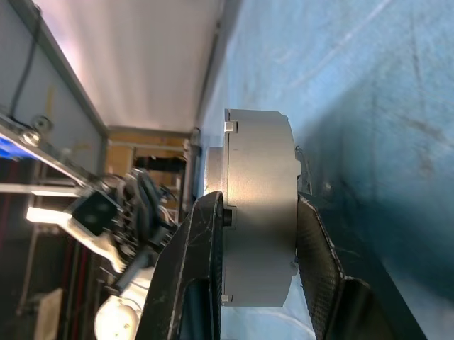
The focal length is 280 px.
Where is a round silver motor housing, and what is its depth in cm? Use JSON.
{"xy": [256, 169], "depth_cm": 9.1}
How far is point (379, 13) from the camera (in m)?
0.11
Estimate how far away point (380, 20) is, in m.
0.11
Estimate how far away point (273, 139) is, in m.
0.10
